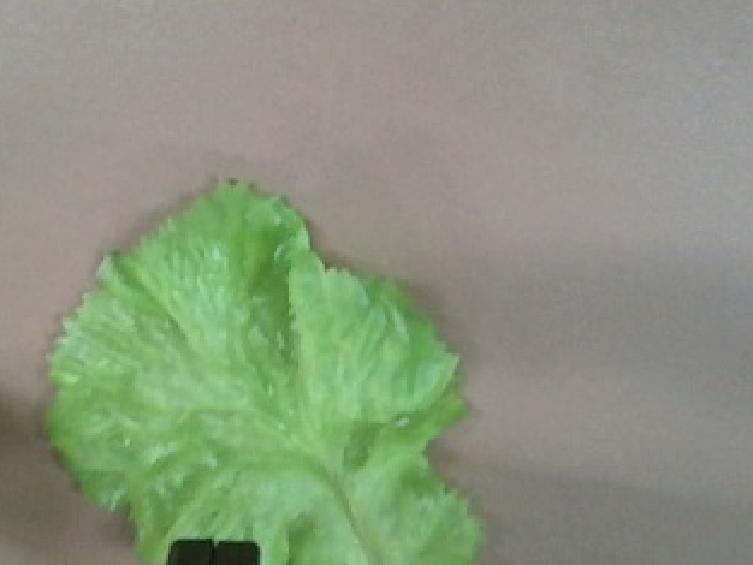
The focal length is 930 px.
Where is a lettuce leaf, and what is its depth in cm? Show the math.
Pixel: (256, 390)
Edges: (84, 296), (477, 547)
Apparent size = sqrt((477 - 84)^2 + (547 - 296)^2) = 466 px
Physical size: about 13.9 cm
Depth = focal length * physical size / apparent size = 930 * 13.9 / 466 = 27.7 cm
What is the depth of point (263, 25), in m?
0.263
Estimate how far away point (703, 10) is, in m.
0.259
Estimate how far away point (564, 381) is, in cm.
27.7
